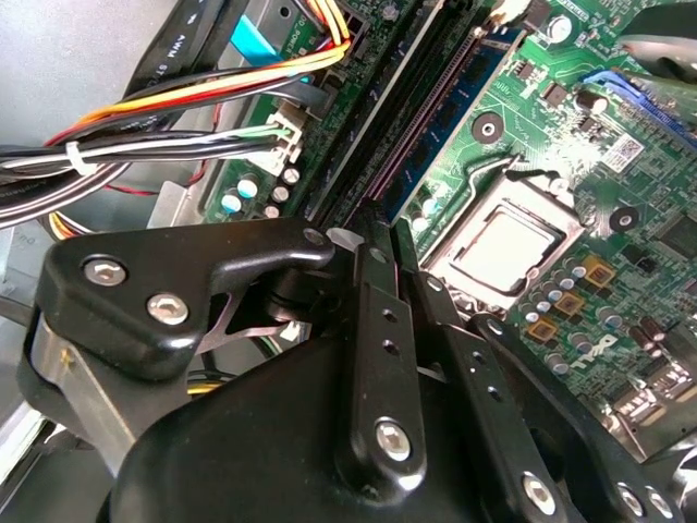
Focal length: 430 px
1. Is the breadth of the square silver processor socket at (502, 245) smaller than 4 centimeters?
nope
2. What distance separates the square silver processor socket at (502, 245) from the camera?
18.3 centimeters
